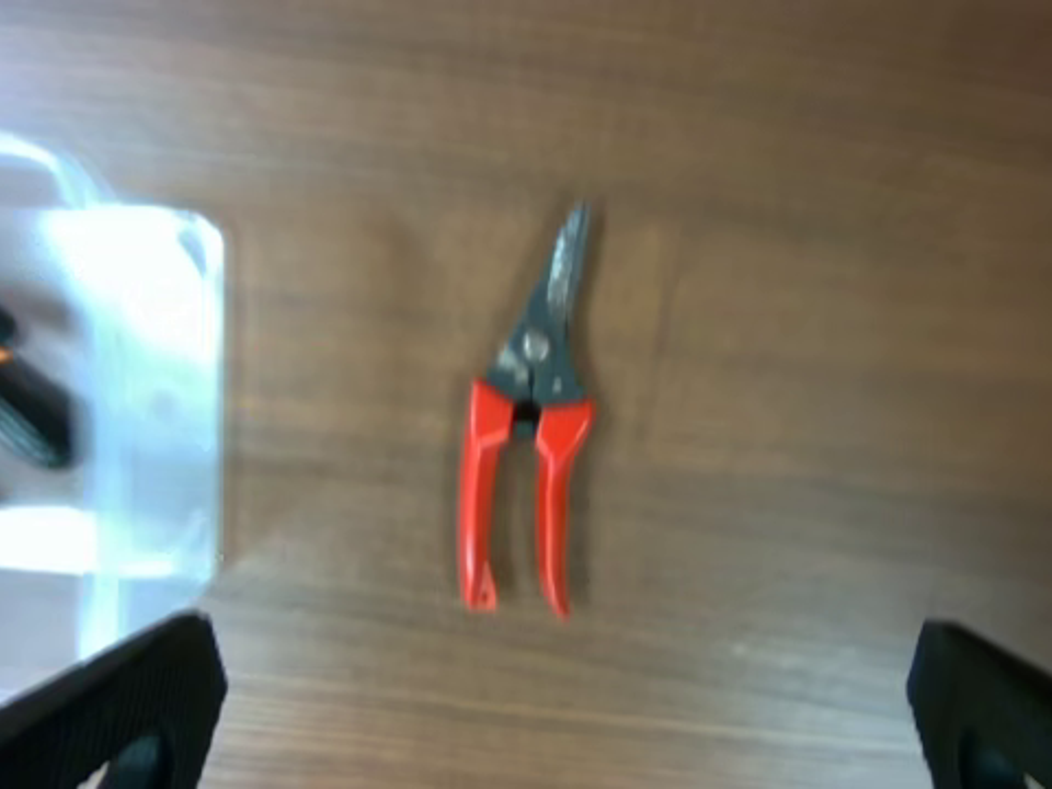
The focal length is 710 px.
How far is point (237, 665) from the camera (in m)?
0.32
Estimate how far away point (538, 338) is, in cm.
28.6
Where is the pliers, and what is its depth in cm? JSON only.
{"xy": [527, 402], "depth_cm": 29.4}
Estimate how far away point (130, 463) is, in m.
0.31
